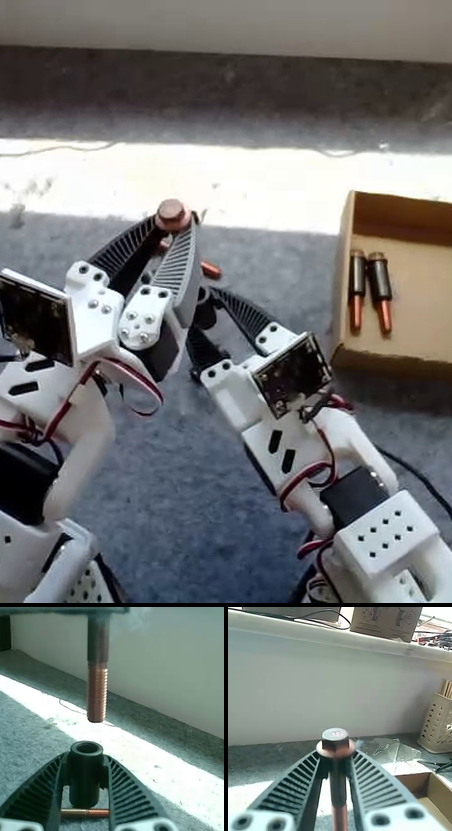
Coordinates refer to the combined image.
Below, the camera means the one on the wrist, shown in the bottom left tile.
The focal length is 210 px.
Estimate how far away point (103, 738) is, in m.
0.363
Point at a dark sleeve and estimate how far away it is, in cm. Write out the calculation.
Position in the image: (86, 770)
Edges: (85, 741), (85, 808)
Span in pixels = 808 - 741 = 67 px
Actual span ≈ 3.9 cm
Distance from the camera = focal length · actual span / span in pixels = 210 · 3.9 / 67 = 12.2 cm
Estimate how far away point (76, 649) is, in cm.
56.0
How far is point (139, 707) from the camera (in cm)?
48.7
